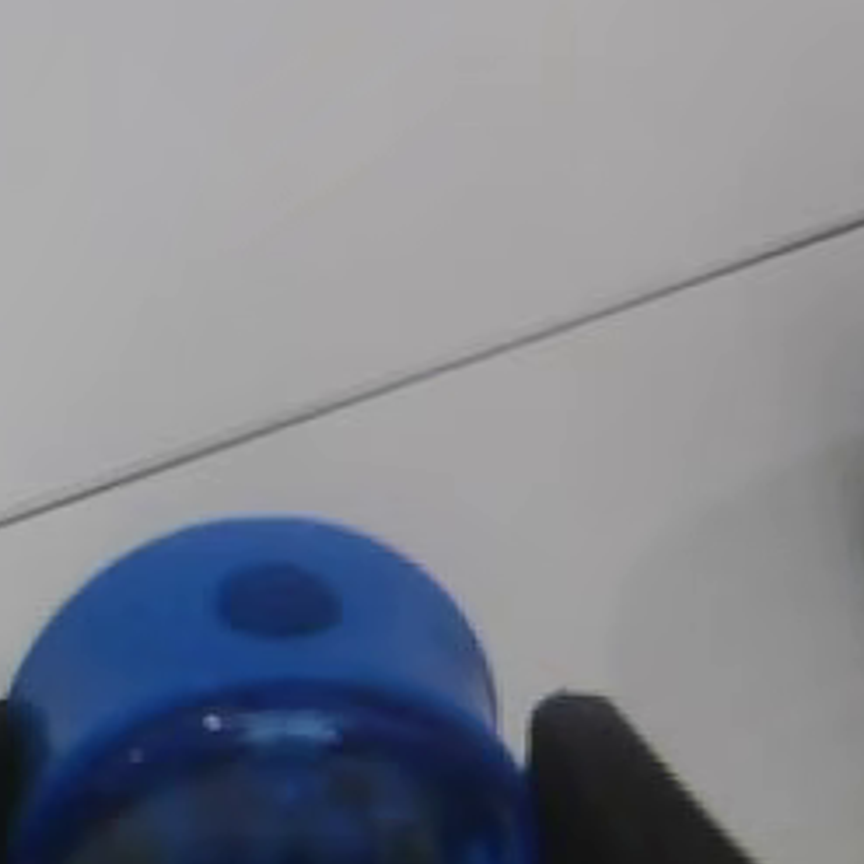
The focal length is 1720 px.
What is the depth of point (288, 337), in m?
0.330
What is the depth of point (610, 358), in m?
0.328
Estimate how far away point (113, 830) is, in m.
0.103
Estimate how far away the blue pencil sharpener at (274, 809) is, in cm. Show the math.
Real size ≈ 3.1 cm
Edges: (22, 809), (526, 809)
Size in the image = 526 − 22 = 504 px
Distance = focal length × real size / size in the image = 1720 × 3.1 / 504 = 10.6 cm
